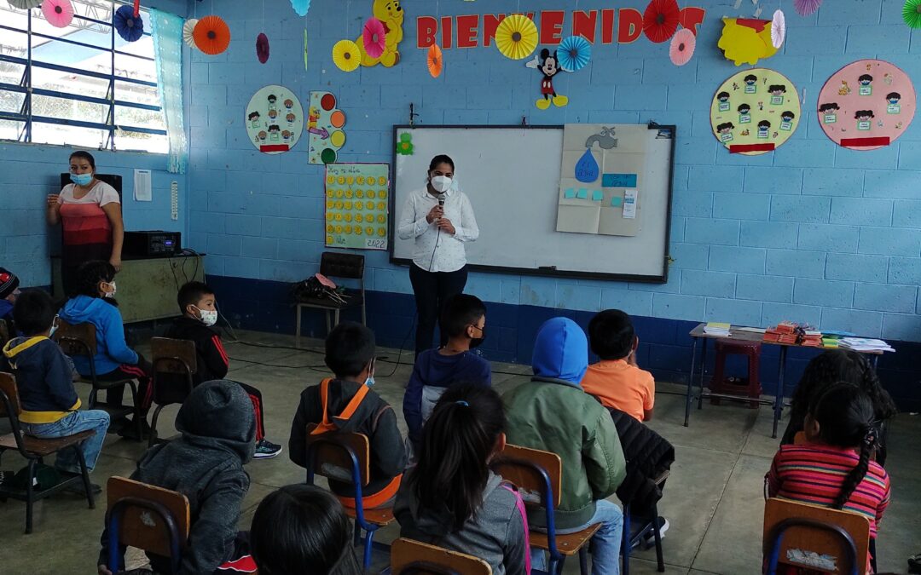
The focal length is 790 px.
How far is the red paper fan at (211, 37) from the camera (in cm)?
517.2
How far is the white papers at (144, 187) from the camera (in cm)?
695.3
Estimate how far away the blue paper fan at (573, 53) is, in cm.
577.3
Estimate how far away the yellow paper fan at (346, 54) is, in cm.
639.1
